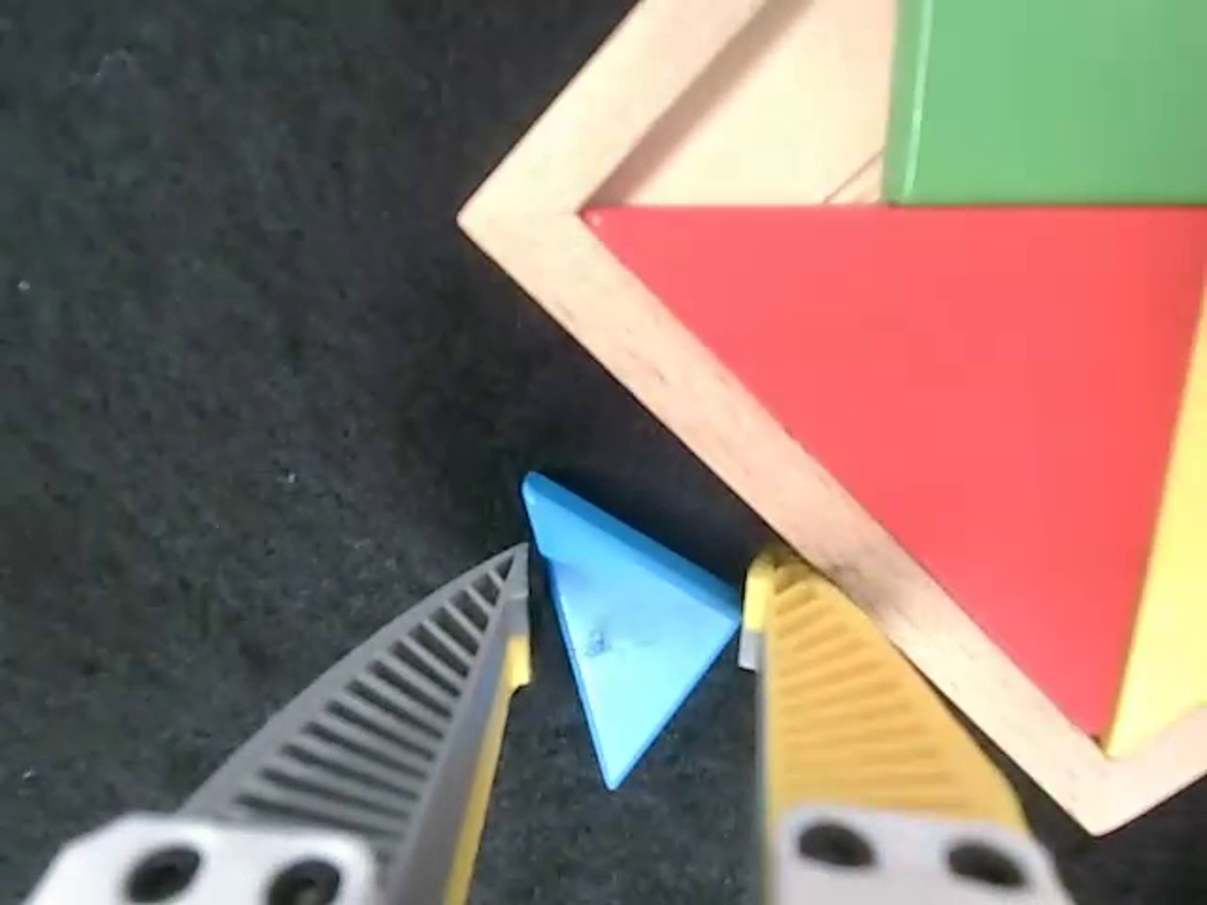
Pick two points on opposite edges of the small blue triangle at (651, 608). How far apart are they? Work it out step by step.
Actual size ≈ 2.3 cm
Edge pixels: (562, 634), (727, 586)
Size in the image = √((727 - 562)² + (634 - 586)²) = 172 px
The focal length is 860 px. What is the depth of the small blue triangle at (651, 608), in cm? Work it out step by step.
Depth = focal length × actual size / size in the image = 860 × 2.3 / 172 = 11.5 cm
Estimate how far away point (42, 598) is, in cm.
12.8
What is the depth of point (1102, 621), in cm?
10.8
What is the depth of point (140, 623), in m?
0.13
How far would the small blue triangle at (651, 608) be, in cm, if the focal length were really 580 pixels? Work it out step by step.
Depth = focal length × actual size / size in the image = 580 × 2.3 / 172 = 7.8 cm
